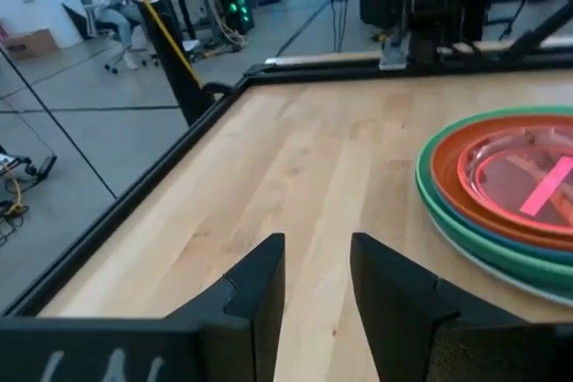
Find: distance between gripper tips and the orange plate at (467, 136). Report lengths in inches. 13.0
